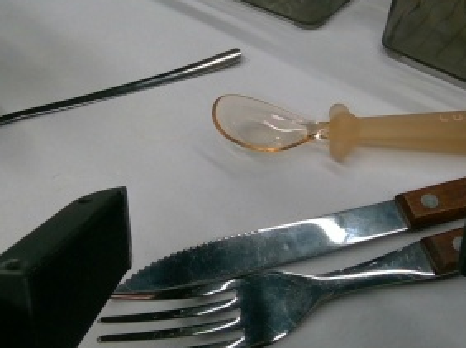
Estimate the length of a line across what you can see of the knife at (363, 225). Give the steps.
Real span ≈ 1.2 cm
Endpoints: (359, 209), (367, 239)
Apparent span = sqrt((367 - 359)^2 + (239 - 209)^2) = 31 px
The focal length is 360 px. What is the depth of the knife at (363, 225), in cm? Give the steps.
Distance = focal length * real span / apparent span = 360 * 1.2 / 31 = 13.9 cm
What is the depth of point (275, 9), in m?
0.212
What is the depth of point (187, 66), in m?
0.193
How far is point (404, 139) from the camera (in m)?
0.146
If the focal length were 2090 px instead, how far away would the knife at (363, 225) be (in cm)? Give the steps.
Distance = focal length * real span / apparent span = 2090 * 1.2 / 31 = 80.9 cm
